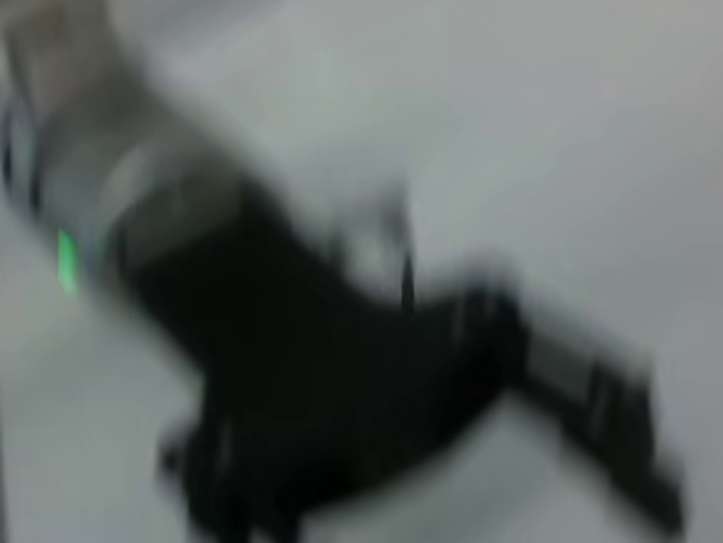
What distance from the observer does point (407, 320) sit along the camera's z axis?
33.5 centimetres

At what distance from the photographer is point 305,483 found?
1.074 ft

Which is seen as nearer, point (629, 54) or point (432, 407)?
point (432, 407)

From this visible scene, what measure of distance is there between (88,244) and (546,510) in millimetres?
158

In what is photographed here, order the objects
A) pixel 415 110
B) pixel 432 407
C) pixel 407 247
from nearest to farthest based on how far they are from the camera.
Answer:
pixel 432 407, pixel 407 247, pixel 415 110

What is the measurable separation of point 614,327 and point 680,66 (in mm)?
139

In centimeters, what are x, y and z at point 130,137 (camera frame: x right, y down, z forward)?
(-5.8, -3.4, 37.1)

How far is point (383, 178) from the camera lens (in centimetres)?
59.8

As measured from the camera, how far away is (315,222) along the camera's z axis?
0.589 m

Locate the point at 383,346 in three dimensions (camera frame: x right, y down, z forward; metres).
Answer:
(0.005, 0.017, 0.333)

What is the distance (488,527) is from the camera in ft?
1.427

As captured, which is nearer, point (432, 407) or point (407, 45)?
point (432, 407)

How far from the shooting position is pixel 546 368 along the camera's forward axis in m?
0.334

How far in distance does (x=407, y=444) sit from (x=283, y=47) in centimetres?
42.0

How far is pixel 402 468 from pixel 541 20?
13.70 inches

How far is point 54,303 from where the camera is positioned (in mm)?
631

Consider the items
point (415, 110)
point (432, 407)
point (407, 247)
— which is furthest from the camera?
point (415, 110)

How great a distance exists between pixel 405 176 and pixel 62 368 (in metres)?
0.159

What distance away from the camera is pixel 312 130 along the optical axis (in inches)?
25.60

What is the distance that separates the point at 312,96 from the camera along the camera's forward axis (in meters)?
0.673

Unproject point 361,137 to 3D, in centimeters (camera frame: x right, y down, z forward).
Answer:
(0.0, -5.7, 62.9)

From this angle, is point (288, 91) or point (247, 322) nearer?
point (247, 322)
